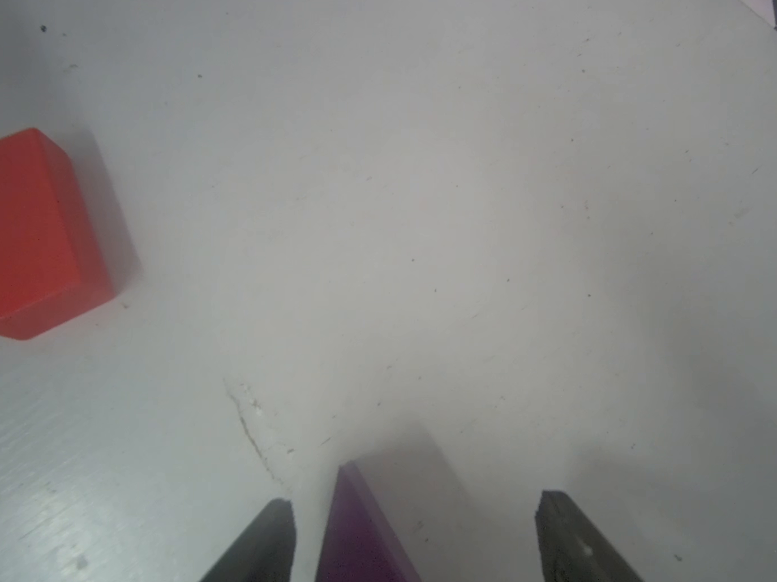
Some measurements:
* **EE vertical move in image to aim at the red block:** up
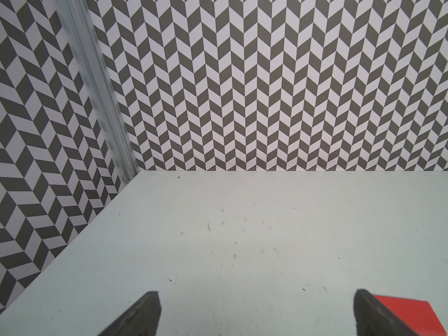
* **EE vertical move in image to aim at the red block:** down
